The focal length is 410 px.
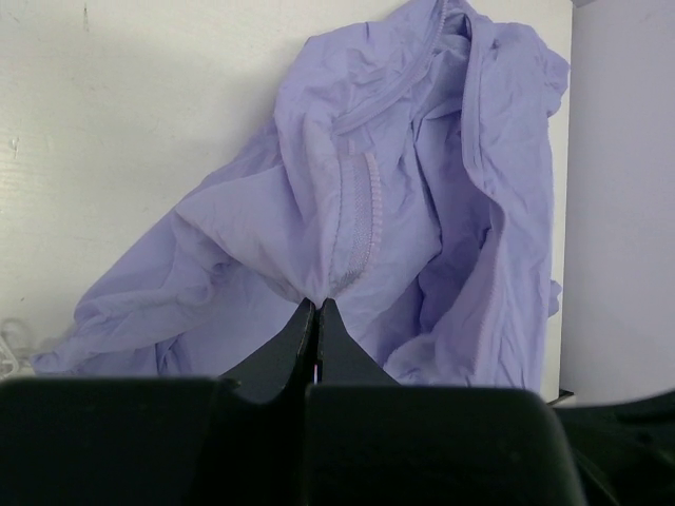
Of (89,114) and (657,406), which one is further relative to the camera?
(89,114)

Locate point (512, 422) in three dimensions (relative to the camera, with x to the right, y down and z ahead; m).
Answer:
(0.014, 0.013, 0.032)

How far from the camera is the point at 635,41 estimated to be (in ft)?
2.19

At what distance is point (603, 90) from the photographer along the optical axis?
27.58 inches

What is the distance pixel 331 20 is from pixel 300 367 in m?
0.38

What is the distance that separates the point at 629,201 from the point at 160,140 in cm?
71.5

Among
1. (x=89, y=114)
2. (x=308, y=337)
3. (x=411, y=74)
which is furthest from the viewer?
(x=411, y=74)

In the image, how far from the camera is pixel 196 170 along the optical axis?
30.4 centimetres

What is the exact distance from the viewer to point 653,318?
646 millimetres

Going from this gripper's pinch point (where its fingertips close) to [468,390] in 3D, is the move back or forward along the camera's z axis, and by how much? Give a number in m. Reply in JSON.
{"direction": "back", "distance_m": 0.116}

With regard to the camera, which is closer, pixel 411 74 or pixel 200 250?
pixel 200 250

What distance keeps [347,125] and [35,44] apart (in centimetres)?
20.5

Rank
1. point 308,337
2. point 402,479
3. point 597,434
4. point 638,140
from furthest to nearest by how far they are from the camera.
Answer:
point 638,140 → point 597,434 → point 308,337 → point 402,479

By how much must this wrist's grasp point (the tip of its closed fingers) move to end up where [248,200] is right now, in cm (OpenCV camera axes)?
(-3.9, -4.6, 6.4)

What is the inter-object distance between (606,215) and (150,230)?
72.2cm

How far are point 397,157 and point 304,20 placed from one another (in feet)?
0.48

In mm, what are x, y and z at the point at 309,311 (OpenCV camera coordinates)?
(-8, 17, 126)

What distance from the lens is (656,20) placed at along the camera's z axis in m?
0.65

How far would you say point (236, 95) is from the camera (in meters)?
0.32

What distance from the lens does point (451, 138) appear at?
397mm

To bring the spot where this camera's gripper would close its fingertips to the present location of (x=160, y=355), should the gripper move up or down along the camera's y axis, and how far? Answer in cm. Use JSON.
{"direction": "down", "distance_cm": 5.0}

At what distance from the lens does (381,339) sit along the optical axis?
391 mm

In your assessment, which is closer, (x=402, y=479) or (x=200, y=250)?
(x=402, y=479)

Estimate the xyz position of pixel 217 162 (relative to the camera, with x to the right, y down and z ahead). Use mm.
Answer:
(-90, -71, 315)

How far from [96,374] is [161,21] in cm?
24.0

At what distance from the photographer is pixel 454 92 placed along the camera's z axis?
391 mm

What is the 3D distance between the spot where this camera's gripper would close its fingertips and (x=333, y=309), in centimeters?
1.9
